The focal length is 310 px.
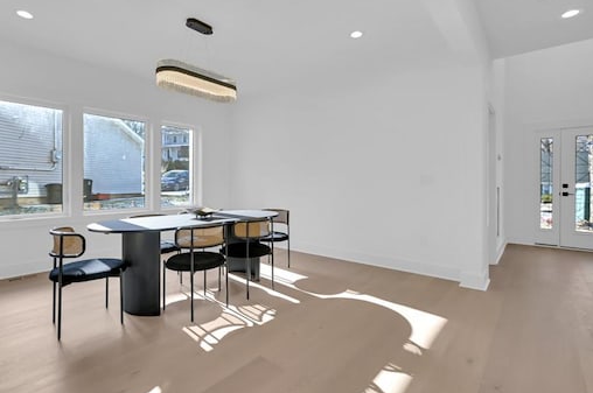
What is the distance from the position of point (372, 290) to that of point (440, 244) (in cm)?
126

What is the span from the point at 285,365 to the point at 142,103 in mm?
4516

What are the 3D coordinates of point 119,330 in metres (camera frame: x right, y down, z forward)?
(-1.47, 1.11, 2.54)

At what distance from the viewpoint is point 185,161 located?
5694 millimetres

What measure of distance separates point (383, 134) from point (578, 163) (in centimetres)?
385

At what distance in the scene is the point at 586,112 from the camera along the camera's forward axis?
18.3 feet

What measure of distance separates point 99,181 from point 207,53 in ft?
8.24

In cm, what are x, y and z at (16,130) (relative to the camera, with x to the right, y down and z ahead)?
(-357, -85, 374)

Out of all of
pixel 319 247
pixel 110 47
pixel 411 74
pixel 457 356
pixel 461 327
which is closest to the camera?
pixel 457 356

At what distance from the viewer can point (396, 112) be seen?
177 inches

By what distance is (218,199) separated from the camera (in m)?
6.21

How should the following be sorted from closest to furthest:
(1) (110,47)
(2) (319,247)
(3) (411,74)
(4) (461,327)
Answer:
(4) (461,327)
(1) (110,47)
(3) (411,74)
(2) (319,247)

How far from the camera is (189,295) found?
3.36 metres

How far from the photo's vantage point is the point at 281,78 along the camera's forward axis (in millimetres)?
4931

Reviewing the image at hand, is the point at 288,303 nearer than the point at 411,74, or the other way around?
the point at 288,303

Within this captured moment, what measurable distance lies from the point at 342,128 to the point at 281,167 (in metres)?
1.35

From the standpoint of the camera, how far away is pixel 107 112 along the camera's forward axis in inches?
176

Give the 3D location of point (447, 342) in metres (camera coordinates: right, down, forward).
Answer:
(1.15, 1.11, 2.50)

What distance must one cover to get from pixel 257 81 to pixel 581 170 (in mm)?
5828

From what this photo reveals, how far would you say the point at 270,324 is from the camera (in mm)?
2726

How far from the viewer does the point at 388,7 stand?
288 centimetres

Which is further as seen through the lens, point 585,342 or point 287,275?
point 287,275

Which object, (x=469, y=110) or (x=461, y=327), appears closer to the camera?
(x=461, y=327)
